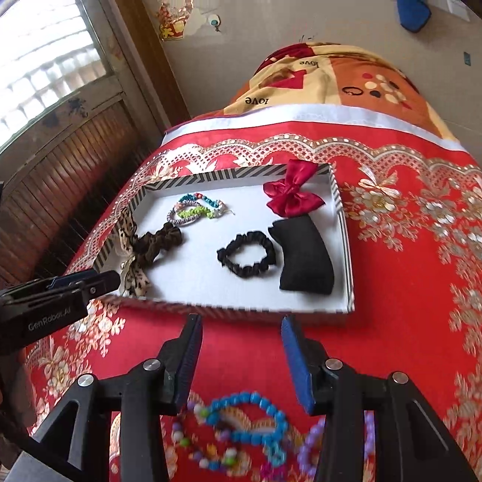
Q: need width of the black scrunchie at [253, 236]
Give it in millimeters. Return JSON.
A: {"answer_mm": 58}
Q: Could you check which is nearer to the camera, the black scrunchie at [253, 236] or the black cushion? Return JSON.
A: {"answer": "black cushion"}
